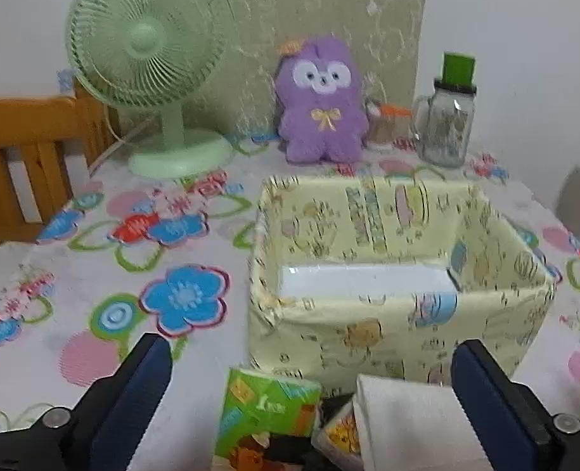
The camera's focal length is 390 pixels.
What is the distance between the camera and point <94, 105>?

61.6 centimetres

Could you check if the green tissue pack @ <264, 430> is closer to the camera than 40 centimetres? True or false?

true

Report the depth value at the green desk fan @ <153, 56>.

41.6 centimetres

Quick one: point <438, 189> nearer the lens than point <196, 424>? True or false?

false

Give the range difference of the green lid @ <459, 69> relative to the white folded cloth @ <426, 455>.

37.1 centimetres

